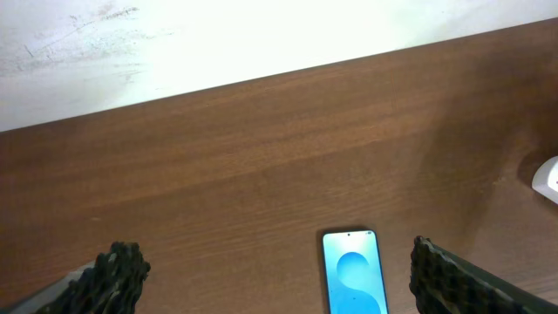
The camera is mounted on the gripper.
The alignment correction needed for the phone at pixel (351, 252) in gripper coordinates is 97 millimeters right and 210 millimeters down.
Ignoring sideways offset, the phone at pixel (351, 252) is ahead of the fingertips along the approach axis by 214 millimeters.
